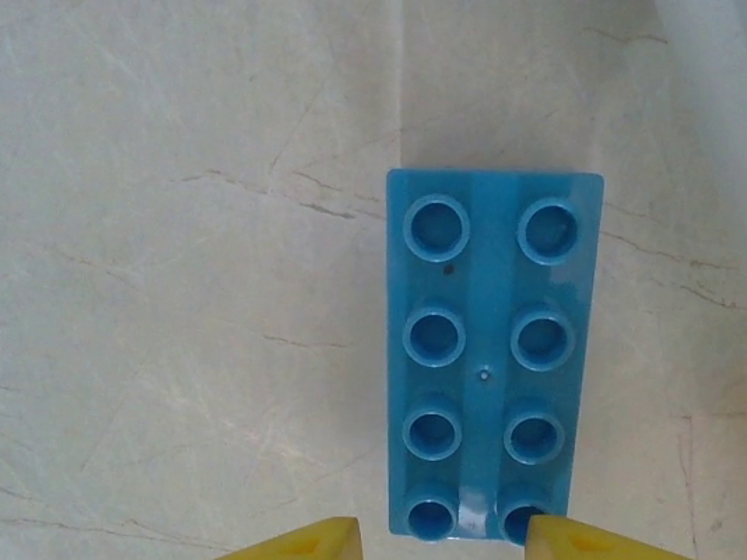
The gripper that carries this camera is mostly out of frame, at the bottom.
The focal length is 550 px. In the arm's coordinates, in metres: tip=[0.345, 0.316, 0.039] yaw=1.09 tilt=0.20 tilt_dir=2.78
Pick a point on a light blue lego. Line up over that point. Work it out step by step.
Light blue lego: pixel (490, 370)
Spot straight below the gripper: (443, 531)
Offset right in the picture ≈ 0.007 m
Offset up in the picture ≈ 0.030 m
Picture right, in the arm's axes = (cos(yaw), sin(yaw)) = (cos(1.09), sin(1.09)) = (0.462, 0.887)
Picture up, in the arm's axes = (-sin(yaw), cos(yaw)) = (-0.887, 0.462)
Move = offset right × picture right + offset up × picture up = 0.007 × (0.462, 0.887) + 0.030 × (-0.887, 0.462) = (-0.023, 0.020) m
New position = tip + move = (0.345, 0.316) + (-0.023, 0.020) = (0.322, 0.336) m
Length of the move = √((-0.023)² + 0.020²) = 0.030 m
Lined up before the move (within 0.02 m)? 0.030 ≥ 0.02, so no
